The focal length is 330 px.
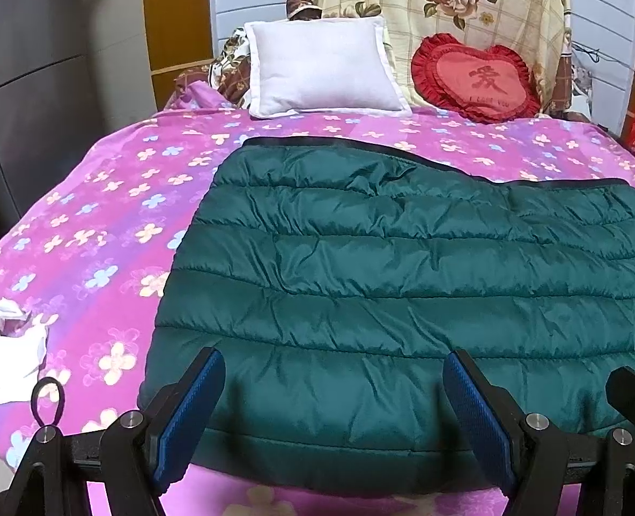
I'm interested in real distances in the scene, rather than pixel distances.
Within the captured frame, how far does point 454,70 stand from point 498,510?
1132 mm

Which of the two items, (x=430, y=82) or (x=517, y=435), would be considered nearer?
(x=517, y=435)

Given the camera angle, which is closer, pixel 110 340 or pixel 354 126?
pixel 110 340

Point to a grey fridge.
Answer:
(32, 55)

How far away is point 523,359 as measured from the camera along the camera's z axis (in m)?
0.136

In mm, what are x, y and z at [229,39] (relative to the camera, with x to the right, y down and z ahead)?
(-333, -804, 995)

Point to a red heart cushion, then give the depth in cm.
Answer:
(478,85), 86.9 cm

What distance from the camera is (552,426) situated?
0.200 feet

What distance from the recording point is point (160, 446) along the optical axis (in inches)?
2.50

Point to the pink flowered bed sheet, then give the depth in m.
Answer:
[86, 243], 0.376 m

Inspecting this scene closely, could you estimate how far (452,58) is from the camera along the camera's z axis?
0.893m

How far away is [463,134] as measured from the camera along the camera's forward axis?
653mm

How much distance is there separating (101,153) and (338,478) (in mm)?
777

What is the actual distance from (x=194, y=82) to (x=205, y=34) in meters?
0.482

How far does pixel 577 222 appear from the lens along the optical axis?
219mm

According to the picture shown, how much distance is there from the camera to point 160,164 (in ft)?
1.842

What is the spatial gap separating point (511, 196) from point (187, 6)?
4.701 ft

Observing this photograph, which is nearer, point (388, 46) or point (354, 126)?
point (354, 126)

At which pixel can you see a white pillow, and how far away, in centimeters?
(322, 66), 76.6 centimeters

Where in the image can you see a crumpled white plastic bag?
(3, 355)

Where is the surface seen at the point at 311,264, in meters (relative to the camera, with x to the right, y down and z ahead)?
(-0.004, 0.004, 0.193)

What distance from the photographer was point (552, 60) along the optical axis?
74.1 centimetres
